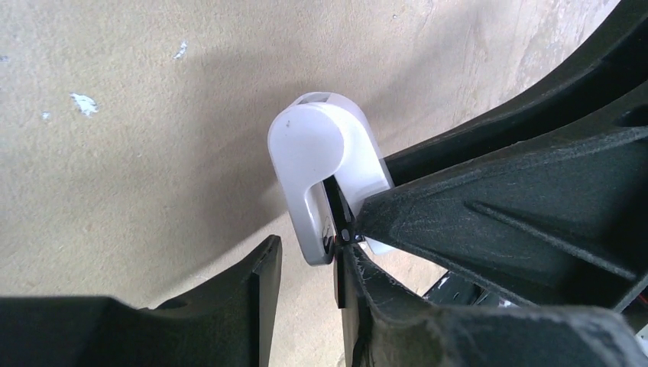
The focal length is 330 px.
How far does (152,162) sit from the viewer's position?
0.12 meters

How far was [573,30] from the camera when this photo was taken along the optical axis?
1.122ft

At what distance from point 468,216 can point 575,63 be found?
0.07 metres

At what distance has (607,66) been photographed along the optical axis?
108mm

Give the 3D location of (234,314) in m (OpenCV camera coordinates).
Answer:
(-0.019, 0.026, 0.066)

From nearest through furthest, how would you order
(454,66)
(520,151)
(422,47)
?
(520,151)
(422,47)
(454,66)

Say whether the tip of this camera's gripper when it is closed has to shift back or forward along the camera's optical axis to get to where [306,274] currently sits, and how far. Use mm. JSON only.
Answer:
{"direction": "forward", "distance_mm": 44}

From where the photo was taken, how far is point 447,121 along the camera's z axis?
0.24m

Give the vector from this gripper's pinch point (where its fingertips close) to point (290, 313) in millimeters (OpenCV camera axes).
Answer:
(-15, 49, 44)

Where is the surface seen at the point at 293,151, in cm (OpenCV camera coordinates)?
(-1.2, -1.1, 10.6)

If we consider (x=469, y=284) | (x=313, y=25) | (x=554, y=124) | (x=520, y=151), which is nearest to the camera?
(x=520, y=151)

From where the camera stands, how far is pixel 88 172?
11.2 centimetres

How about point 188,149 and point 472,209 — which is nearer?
point 472,209

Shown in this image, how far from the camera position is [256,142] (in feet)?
0.49

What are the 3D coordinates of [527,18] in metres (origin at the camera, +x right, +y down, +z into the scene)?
(0.168, -0.142, 0.274)

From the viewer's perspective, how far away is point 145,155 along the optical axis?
0.12m

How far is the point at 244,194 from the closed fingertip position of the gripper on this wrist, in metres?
0.04

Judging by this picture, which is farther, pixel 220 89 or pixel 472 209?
pixel 220 89

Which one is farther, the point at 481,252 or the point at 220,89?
the point at 220,89

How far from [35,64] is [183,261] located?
0.282 ft

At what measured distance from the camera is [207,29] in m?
0.12

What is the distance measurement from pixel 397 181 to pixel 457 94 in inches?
5.57

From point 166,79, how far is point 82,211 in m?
0.06

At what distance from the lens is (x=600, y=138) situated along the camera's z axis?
3.26 inches

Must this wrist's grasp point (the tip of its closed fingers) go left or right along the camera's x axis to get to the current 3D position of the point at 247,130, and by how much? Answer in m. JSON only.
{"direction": "left", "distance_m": 0.028}

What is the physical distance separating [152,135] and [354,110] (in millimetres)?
75

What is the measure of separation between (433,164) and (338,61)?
7.5 centimetres
